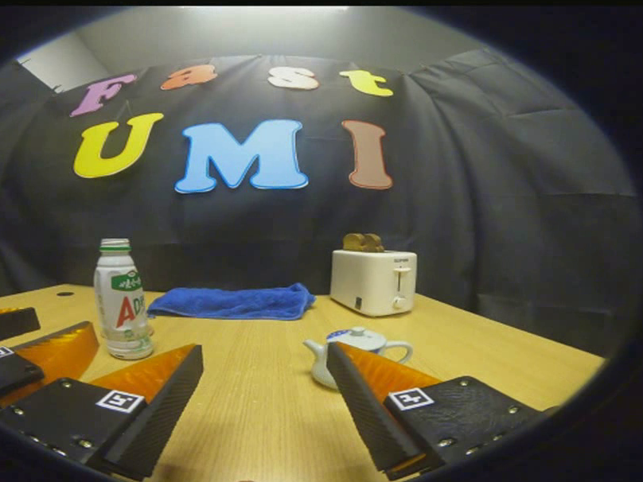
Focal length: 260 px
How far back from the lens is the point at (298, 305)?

Looks like 50.7 cm.

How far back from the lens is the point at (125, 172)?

Looks like 55.8 cm.

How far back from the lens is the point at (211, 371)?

Looks like 23.5 cm.

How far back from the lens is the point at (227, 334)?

Looks like 36.2 cm.

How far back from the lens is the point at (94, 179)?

Looks like 52.8 cm.

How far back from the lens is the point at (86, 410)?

Looks like 3.8 cm.

